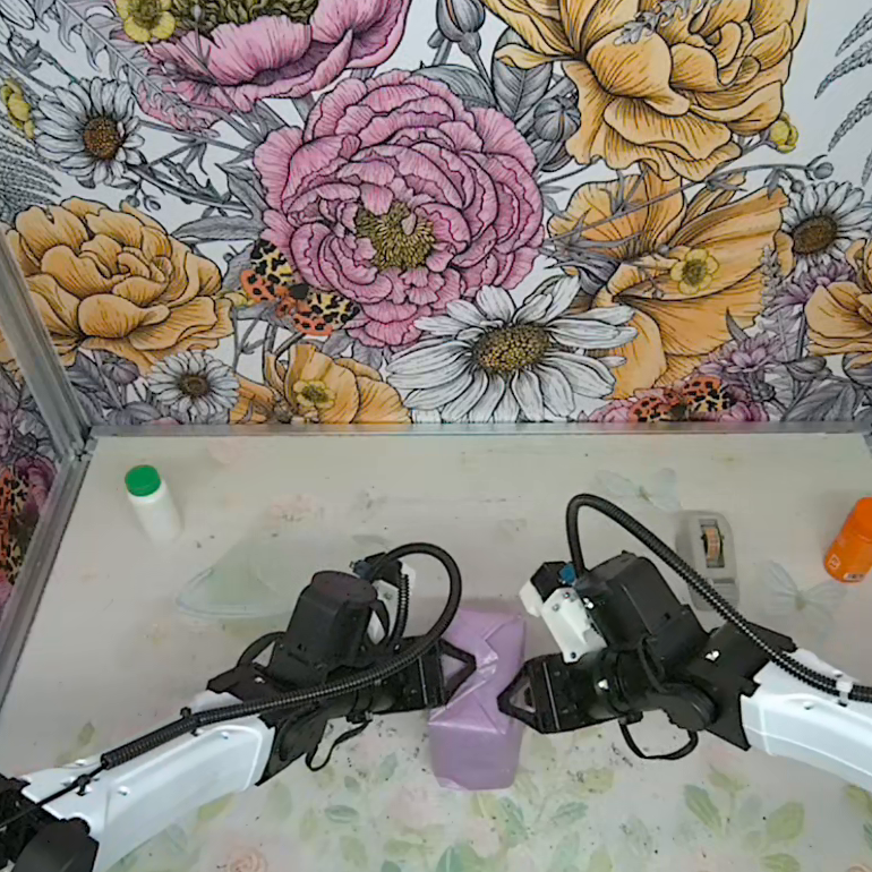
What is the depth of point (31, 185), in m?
1.00
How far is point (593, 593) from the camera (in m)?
0.67
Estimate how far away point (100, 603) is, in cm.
106.0
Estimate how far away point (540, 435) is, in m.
1.28
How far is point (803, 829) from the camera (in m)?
0.87
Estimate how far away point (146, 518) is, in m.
1.08
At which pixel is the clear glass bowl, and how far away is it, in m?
(257, 576), 1.085 m
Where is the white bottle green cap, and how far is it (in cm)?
(150, 497), 105.7 cm
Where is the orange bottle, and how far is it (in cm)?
(870, 523), 101.1 cm
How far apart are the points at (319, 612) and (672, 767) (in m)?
0.47
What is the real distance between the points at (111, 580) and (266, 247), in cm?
46.0
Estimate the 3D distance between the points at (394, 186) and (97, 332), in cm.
45.7
